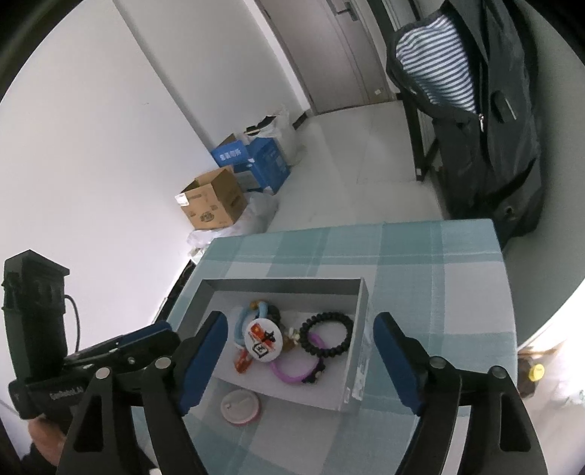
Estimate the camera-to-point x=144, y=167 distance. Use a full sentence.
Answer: In camera coordinates, point x=144, y=167 has a depth of 90.3 cm.
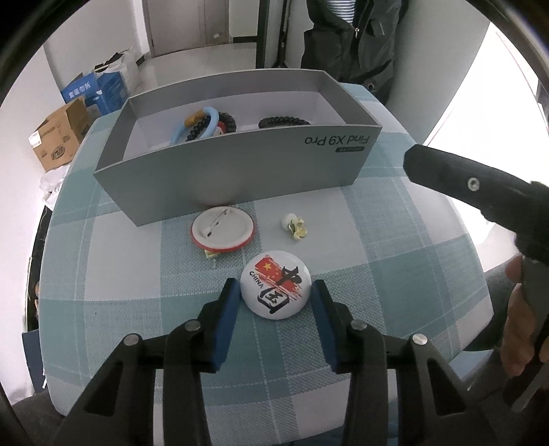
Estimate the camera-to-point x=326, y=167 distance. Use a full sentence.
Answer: In camera coordinates, point x=326, y=167 has a depth of 13.9 cm.
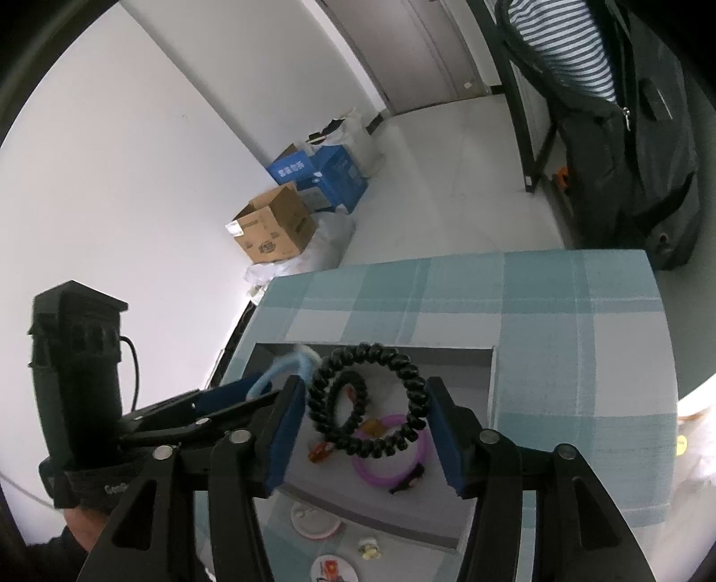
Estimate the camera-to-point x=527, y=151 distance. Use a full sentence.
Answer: In camera coordinates, point x=527, y=151 has a depth of 64.5 cm.
